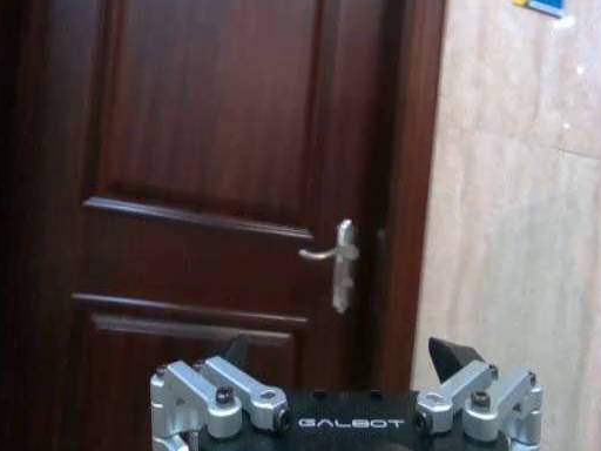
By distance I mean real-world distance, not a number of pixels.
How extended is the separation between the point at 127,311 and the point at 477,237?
711 mm

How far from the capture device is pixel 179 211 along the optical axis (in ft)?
2.54

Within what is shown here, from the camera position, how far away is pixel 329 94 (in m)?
0.82

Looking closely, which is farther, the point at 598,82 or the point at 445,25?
the point at 598,82

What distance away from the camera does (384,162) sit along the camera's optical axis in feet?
2.58

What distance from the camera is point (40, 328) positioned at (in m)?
0.74

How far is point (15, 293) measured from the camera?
72.9 cm

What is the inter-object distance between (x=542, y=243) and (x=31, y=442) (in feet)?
3.50

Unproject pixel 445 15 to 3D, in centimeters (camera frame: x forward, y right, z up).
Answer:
(73.0, 28.5, 30.9)

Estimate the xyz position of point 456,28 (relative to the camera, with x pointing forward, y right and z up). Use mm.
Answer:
(757, 317, 301)

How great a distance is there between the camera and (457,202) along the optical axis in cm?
75.9

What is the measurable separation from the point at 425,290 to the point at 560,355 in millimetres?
342

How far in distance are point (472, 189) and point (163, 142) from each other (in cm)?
62.7

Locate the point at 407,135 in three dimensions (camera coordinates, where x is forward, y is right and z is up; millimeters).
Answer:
(727, 208, 131)

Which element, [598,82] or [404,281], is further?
[598,82]

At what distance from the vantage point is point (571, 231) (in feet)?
2.63

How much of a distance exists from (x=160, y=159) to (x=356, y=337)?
19.32 inches

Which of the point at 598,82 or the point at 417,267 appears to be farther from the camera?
the point at 598,82

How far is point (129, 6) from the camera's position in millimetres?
751

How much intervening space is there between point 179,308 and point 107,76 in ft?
1.19

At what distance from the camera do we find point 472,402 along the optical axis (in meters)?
0.13
